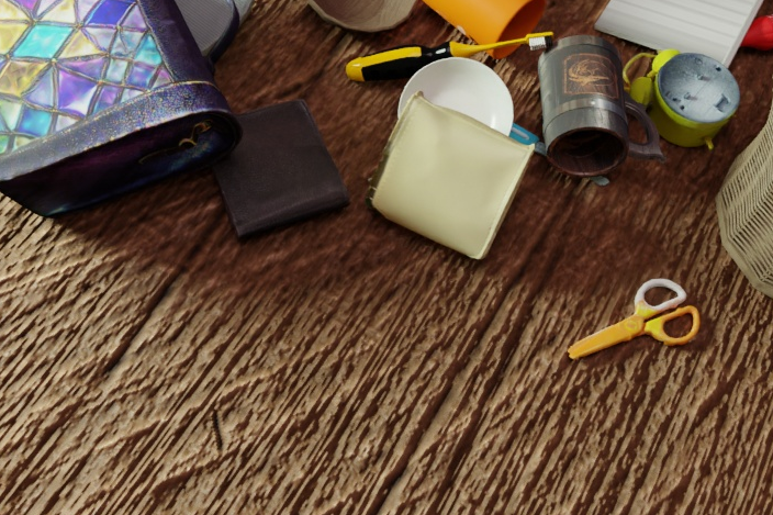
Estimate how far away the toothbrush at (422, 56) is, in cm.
93.7
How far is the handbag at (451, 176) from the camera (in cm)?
85.9
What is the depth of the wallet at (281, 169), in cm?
86.7
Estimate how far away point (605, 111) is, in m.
0.89
